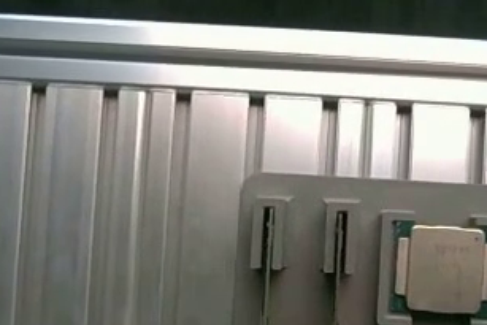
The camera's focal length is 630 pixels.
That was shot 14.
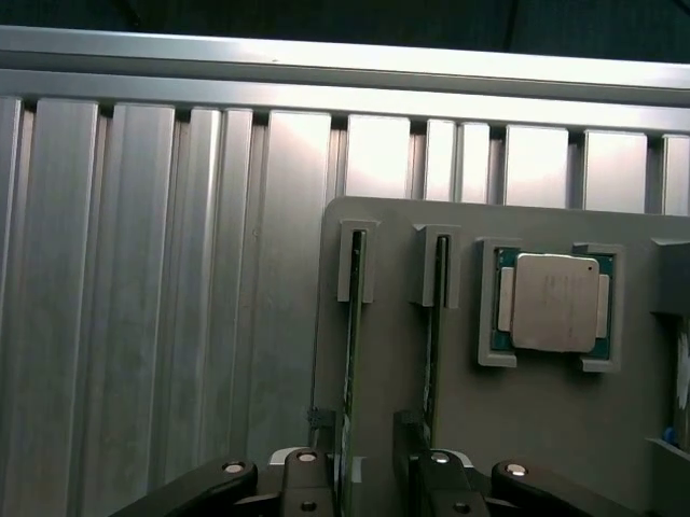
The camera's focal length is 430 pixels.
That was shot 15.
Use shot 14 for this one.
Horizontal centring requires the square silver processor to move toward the left.
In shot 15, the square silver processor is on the right.
